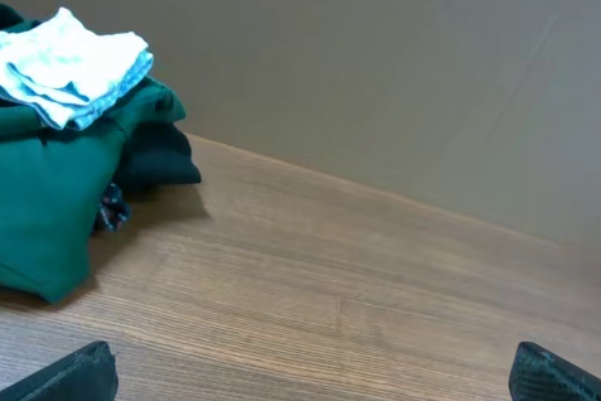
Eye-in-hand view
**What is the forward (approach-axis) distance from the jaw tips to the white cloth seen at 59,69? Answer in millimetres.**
272 mm.

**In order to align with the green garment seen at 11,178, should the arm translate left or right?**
Left.

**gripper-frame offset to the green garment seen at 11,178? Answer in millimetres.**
215 mm to the left, then 28 mm down, then 197 mm forward.

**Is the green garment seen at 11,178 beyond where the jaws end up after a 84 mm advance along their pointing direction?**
Yes.

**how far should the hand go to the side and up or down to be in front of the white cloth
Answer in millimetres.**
206 mm to the left, then 36 mm up.

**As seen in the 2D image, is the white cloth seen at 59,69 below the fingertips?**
No.

